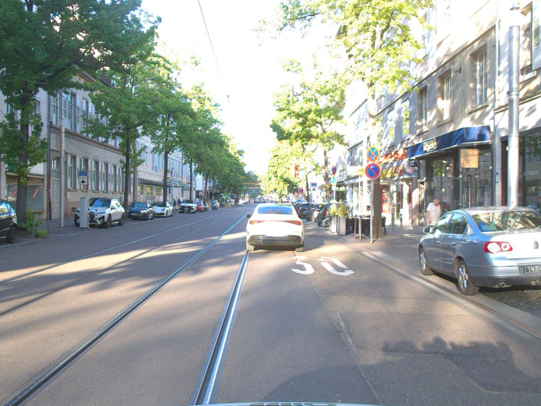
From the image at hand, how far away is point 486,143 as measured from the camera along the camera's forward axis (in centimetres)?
2184

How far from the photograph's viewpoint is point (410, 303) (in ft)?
27.6

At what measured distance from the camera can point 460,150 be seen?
24.7 m

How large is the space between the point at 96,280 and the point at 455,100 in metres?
19.2

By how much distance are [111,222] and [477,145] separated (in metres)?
20.8

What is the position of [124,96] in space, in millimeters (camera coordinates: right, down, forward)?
(-10514, -7275, 39164)

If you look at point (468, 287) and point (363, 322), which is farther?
point (468, 287)

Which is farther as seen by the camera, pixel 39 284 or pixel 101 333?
pixel 39 284

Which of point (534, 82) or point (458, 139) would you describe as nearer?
point (534, 82)

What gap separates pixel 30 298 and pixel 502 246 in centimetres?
784

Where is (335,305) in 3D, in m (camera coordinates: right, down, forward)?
(0.97, 1.45, 8.10)

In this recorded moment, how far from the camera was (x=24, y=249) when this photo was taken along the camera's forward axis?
1851 centimetres

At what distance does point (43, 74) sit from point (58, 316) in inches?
694

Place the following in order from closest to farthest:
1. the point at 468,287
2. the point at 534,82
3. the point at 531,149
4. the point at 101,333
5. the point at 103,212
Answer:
1. the point at 101,333
2. the point at 468,287
3. the point at 534,82
4. the point at 531,149
5. the point at 103,212

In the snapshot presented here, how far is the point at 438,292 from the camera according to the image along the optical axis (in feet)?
31.2

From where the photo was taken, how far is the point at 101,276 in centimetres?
1158

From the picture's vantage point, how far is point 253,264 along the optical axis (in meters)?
13.3

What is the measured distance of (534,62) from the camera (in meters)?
17.6

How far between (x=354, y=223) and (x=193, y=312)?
1917cm

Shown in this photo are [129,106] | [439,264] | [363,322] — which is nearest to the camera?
[363,322]

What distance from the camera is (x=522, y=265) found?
8.73 m

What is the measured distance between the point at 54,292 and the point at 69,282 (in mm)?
1054

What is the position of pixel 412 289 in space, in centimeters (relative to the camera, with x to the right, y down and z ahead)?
(253, 147, 974)
